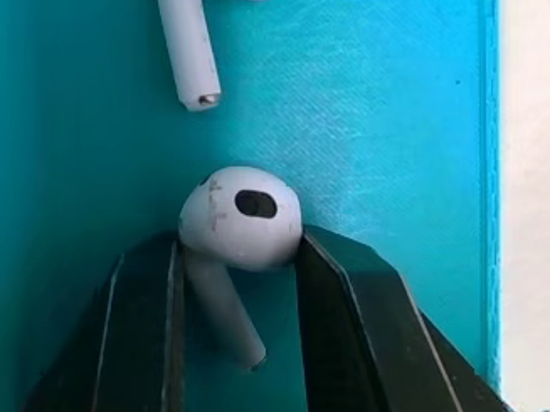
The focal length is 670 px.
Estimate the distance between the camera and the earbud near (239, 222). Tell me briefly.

Maybe 3.4 inches.

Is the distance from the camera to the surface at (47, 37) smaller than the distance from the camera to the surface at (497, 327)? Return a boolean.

True

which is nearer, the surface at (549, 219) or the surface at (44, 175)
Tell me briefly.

It's the surface at (44, 175).

